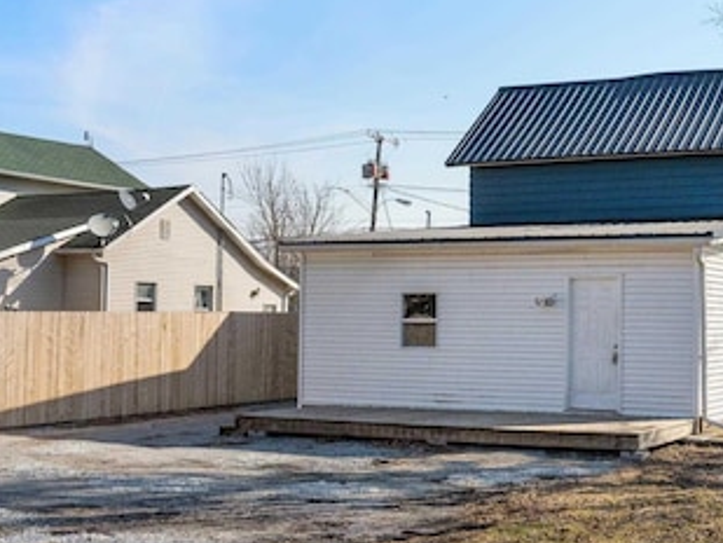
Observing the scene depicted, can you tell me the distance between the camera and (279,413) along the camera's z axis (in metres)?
15.9

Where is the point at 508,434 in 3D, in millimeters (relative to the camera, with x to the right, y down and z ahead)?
(1813, 1996, 13464)

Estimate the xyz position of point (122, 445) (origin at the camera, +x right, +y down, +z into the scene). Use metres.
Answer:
(-3.12, 2.30, 15.10)

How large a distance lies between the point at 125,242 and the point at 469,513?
1757 centimetres

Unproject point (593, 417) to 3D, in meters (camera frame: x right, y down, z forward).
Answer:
(3.07, 1.94, 14.44)

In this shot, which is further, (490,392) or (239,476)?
(490,392)

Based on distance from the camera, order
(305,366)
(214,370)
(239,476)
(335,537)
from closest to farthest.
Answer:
(335,537)
(239,476)
(305,366)
(214,370)

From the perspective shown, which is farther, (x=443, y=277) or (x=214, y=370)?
(x=214, y=370)

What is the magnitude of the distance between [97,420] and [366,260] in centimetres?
536

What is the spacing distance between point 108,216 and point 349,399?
34.7 feet

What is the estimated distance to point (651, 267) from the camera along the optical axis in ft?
47.9

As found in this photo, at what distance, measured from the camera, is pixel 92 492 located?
430 inches

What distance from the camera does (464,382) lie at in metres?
15.9

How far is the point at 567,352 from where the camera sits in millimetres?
15091

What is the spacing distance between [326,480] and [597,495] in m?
2.89

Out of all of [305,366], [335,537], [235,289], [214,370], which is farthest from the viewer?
[235,289]

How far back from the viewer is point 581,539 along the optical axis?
7.88 metres

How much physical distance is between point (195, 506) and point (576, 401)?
678cm

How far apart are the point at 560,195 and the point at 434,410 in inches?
252

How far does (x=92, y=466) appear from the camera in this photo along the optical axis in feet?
42.3

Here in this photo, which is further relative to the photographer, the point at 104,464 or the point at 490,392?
the point at 490,392

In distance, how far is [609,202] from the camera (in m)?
20.0

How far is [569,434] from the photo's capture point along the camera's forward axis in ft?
42.9
